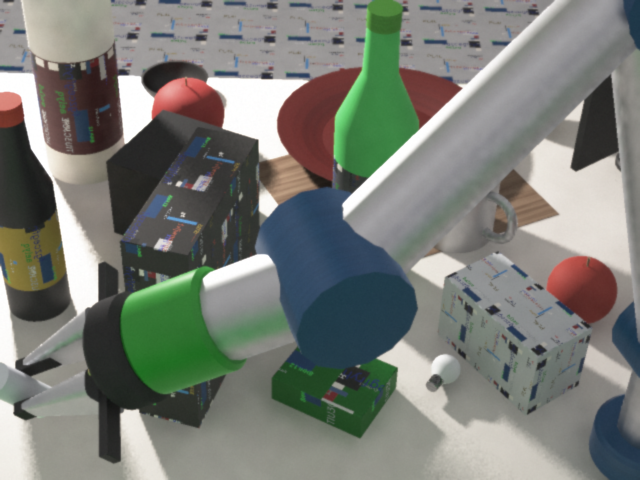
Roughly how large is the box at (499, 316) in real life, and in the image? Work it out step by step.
Real span: about 15.1 cm
Endpoints: (452, 273), (575, 386)
Span in pixels = sqrt((575 - 452)^2 + (386 - 273)^2) = 167 px
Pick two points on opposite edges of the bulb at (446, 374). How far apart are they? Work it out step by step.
Real span: about 2.3 cm
Endpoints: (432, 370), (456, 378)
Span in pixels = sqrt((456 - 432)^2 + (378 - 370)^2) = 25 px
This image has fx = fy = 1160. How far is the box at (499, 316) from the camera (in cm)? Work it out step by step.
Depth = focal length * real span / span in pixels = 1160 * 15.1 / 167 = 104.9 cm
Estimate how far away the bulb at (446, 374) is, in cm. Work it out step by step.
Depth = focal length * real span / span in pixels = 1160 * 2.3 / 25 = 106.7 cm
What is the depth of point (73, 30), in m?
1.146
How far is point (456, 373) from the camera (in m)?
1.043
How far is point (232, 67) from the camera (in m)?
2.966
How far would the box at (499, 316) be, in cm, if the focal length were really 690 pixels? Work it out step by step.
Depth = focal length * real span / span in pixels = 690 * 15.1 / 167 = 62.4 cm
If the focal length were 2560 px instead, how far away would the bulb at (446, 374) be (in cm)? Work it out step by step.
Depth = focal length * real span / span in pixels = 2560 * 2.3 / 25 = 235.5 cm
